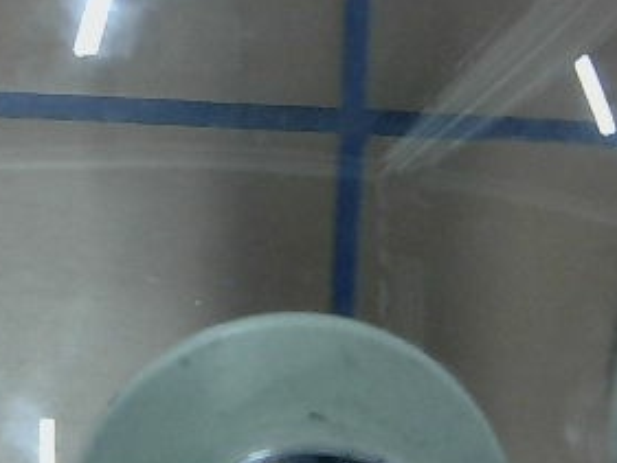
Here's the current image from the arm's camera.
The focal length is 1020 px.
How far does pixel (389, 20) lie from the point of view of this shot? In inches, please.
15.7in
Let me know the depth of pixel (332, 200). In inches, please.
15.9in
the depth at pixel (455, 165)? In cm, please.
40.7cm
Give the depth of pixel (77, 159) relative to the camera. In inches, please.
15.6in
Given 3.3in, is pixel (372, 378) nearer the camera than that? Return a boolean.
false
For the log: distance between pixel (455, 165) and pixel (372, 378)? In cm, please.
24.2cm
